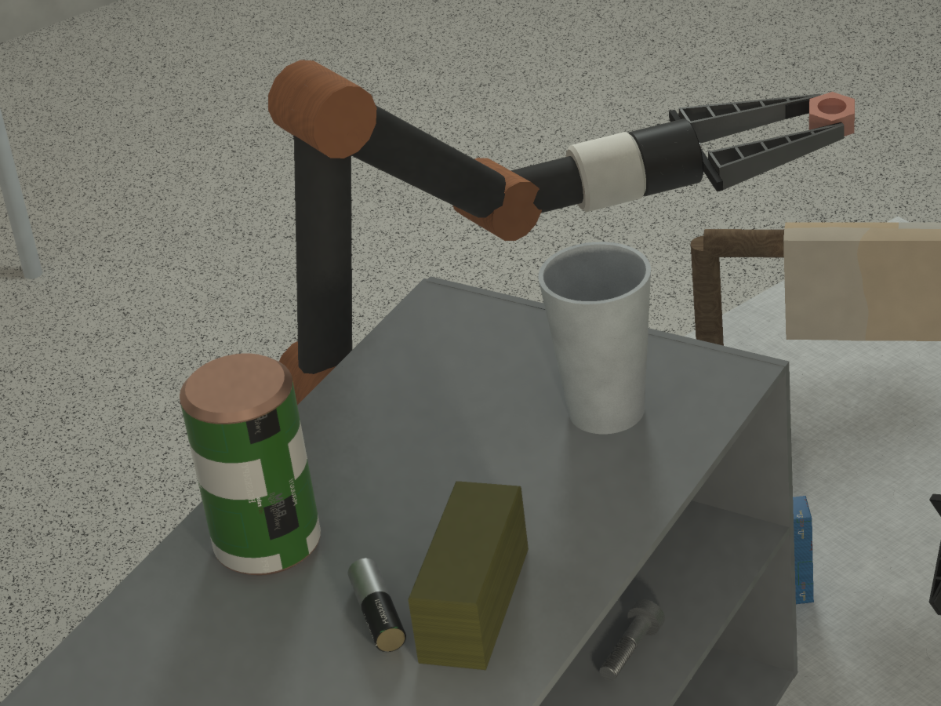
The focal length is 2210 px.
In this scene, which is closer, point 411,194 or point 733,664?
point 733,664

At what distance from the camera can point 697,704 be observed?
158.1cm

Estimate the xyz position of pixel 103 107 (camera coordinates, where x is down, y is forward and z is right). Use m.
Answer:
(-0.415, 3.740, -0.620)

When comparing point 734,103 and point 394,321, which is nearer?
point 394,321

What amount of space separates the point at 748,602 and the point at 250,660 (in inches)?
17.82

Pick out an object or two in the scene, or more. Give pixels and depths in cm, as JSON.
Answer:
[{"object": "block", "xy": [469, 575], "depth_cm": 123.0}, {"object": "can", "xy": [251, 463], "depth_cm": 127.3}]

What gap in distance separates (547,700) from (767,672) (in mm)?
254

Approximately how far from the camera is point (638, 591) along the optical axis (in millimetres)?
1483

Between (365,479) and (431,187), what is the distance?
389mm

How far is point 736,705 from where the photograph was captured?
62.05 inches

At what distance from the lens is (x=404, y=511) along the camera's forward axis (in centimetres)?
136.2

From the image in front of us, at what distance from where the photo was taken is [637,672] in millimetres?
1419

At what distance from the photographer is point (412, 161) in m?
1.658

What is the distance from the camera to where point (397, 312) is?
1.541m

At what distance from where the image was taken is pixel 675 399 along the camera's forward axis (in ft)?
4.676

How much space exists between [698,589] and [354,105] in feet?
1.333

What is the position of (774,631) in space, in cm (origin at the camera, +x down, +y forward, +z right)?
(19.9, 158.5, 21.7)

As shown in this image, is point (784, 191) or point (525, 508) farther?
point (784, 191)
